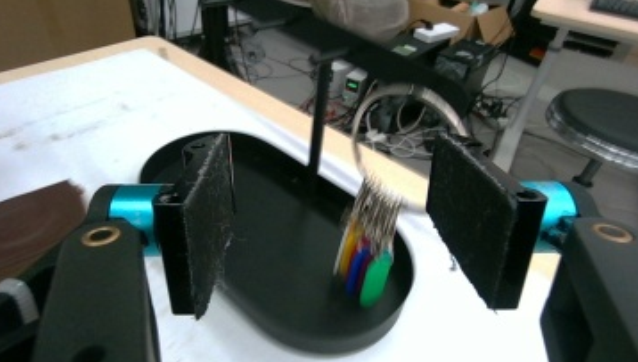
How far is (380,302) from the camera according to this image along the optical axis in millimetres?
328

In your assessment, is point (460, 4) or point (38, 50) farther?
point (460, 4)

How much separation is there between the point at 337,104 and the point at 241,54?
76.1 centimetres

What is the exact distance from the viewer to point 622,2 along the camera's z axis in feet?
3.71

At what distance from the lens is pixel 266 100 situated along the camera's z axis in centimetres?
60.8

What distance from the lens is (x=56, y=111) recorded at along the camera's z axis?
0.50m

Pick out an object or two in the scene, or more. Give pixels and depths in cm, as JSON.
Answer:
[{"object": "keys", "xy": [364, 259], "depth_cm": 30.5}]

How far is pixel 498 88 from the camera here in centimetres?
228.1

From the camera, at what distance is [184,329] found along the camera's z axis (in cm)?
29.5

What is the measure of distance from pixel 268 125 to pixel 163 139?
13.7 centimetres

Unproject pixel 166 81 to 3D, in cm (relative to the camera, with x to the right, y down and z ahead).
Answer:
(-23.9, -15.6, 59.5)

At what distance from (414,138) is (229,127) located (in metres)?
1.37

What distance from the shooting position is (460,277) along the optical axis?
363mm

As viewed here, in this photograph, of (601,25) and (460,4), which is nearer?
(601,25)

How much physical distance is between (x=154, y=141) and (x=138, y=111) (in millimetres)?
80

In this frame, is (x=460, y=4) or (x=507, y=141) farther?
(x=460, y=4)

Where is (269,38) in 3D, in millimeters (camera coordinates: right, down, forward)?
(-320, -924, 2500)

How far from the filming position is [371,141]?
1685 millimetres
